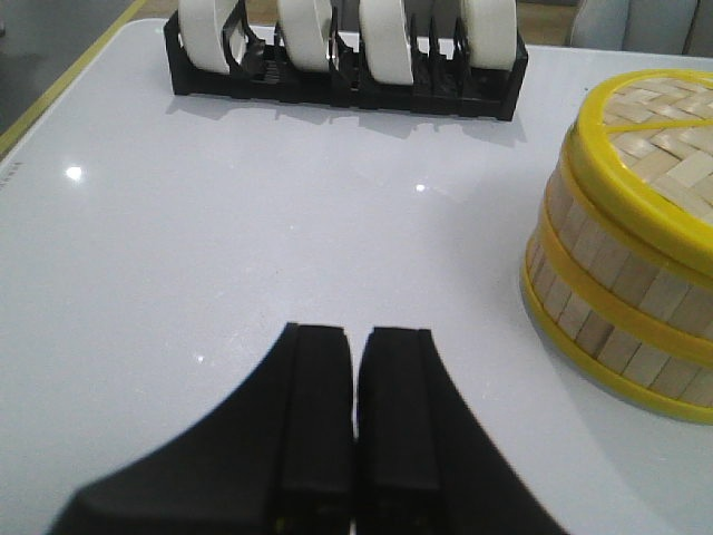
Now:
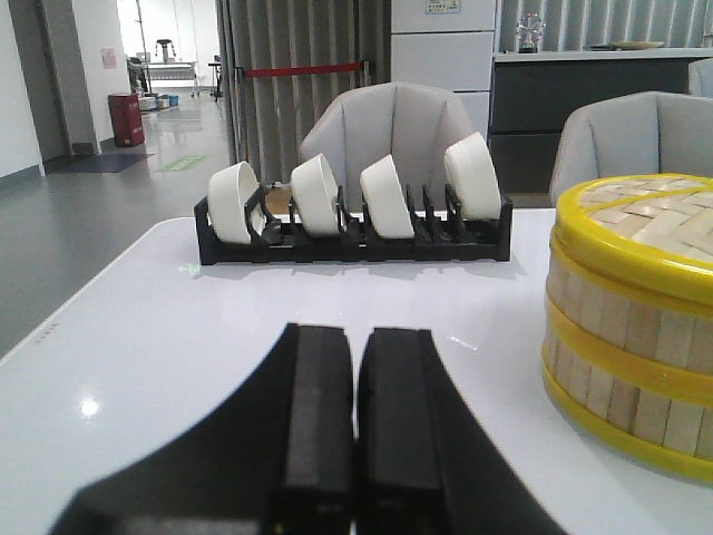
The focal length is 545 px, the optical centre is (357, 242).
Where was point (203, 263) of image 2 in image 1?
[176, 92]
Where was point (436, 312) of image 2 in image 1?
[425, 181]
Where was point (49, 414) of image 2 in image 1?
[22, 278]
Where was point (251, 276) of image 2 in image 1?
[230, 116]
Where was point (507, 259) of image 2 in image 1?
[509, 118]
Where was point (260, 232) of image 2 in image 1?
[240, 59]
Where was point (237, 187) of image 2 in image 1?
[214, 4]
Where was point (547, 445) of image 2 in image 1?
[512, 354]
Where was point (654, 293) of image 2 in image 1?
[657, 252]
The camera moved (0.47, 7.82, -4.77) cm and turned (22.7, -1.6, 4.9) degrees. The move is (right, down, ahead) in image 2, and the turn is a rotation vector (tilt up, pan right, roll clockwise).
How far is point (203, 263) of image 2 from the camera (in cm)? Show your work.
Match in image 1: (176, 92)
Lens distortion: small
Corrected for the turn = (176, 92) rotated by (-22.7, 1.6, -4.9) degrees = (194, 327)
Parallax in y = 327 - 263 = 64 px
Pixels from centre = 327 - 242 = 85 px
Depth = (focal length * move down - pixels from centre * move ahead) / parallax = (545 * 7.82 - 85 * (-4.77)) / 64 = (4261.9 - (-405.45)) / 64 = 4667.35 / 64 = 72.9 cm
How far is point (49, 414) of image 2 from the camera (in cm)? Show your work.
Match in image 1: (22, 278)
Lens distortion: small
Corrected for the turn = (22, 278) rotated by (-22.7, 1.6, -4.9) degrees = (17, 543)
Parallax in y = 543 - 414 = 129 px
Pixels from centre = 543 - 242 = 301 px
Depth = (focal length * move down - pixels from centre * move ahead) / parallax = (545 * 7.82 - 301 * (-4.77)) / 129 = (4261.9 - (-1435.77)) / 129 = 5697.67 / 129 = 44.2 cm
